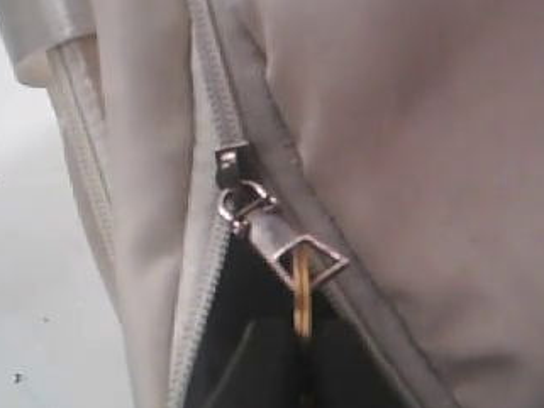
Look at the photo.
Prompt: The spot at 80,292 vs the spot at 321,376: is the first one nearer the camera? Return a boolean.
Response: false

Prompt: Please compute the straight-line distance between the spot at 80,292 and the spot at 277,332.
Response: about 0.219 metres

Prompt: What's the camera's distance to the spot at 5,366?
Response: about 0.319 metres

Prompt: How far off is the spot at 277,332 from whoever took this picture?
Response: about 0.113 metres

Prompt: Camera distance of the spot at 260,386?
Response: about 0.098 metres

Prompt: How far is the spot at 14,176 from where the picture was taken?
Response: about 0.333 metres

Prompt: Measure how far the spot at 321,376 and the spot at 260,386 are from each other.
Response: about 0.008 metres

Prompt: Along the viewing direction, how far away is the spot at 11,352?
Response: about 0.320 metres

